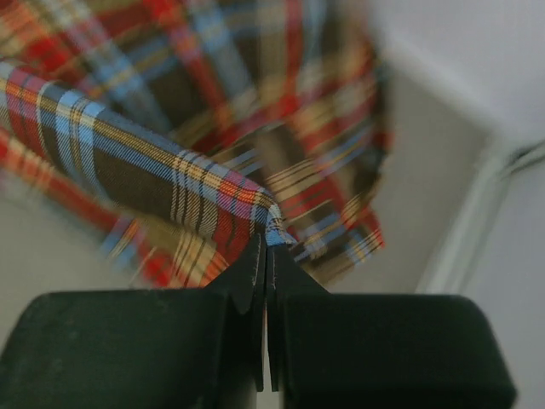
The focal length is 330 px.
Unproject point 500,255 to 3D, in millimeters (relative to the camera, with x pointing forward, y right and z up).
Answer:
(452, 310, -70)

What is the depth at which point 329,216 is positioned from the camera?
38.5 centimetres

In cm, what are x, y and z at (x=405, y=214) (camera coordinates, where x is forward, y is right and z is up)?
(43.2, 17.1, -1.3)

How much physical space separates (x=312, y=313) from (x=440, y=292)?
1.530 ft

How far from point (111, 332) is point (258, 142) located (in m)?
0.36

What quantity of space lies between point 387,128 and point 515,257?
0.24m

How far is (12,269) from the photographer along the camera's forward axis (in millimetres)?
322

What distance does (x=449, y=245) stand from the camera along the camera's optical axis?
17.12 inches

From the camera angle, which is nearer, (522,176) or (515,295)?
(515,295)

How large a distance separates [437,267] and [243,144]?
0.29 metres

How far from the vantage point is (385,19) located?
0.48 m

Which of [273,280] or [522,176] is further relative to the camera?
[522,176]

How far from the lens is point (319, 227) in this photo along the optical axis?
1.241 feet

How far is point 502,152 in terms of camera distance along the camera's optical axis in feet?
1.64

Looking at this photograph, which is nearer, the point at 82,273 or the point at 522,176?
the point at 82,273

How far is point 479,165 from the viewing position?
1.572ft

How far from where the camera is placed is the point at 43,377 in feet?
0.10
